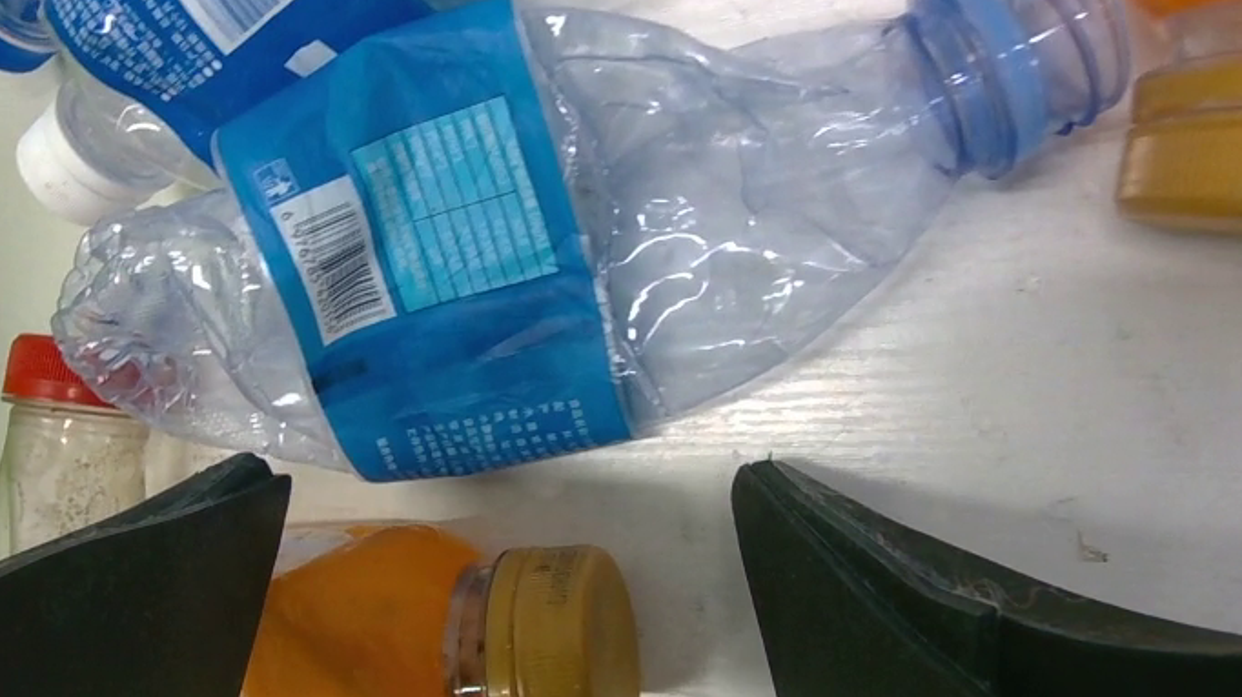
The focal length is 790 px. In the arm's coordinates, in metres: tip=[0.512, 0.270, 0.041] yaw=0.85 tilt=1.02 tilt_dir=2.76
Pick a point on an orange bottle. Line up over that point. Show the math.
Orange bottle: pixel (1211, 168)
Spot straight below the gripper: (552, 467)
Offset right in the image ≈ 0.105 m
Offset up in the image ≈ 0.042 m
Image right, in the arm's axes = (cos(yaw), sin(yaw)) = (cos(0.85), sin(0.85)) = (0.660, 0.751)
Image up, in the arm's axes = (-sin(yaw), cos(yaw)) = (-0.751, 0.660)
Move = offset right × image right + offset up × image up = 0.105 × (0.660, 0.751) + 0.042 × (-0.751, 0.660) = (0.038, 0.107) m
Goal = tip + move = (0.512, 0.270) + (0.038, 0.107) = (0.550, 0.377) m
Length of the move = √(0.038² + 0.107²) = 0.114 m
Already lined up (within 0.02 m)? 0.114 ≥ 0.02, so no
